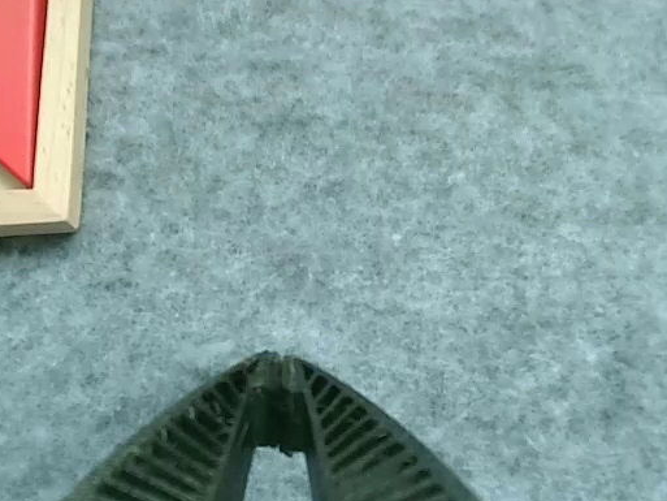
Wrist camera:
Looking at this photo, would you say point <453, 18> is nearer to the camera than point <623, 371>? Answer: no
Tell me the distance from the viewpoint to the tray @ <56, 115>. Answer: 15.7 cm
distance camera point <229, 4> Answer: 18.0 cm
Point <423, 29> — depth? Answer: 17.9 cm
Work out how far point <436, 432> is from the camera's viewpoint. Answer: 14.5 cm
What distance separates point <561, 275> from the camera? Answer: 15.7 cm
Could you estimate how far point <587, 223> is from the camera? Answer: 16.2 cm
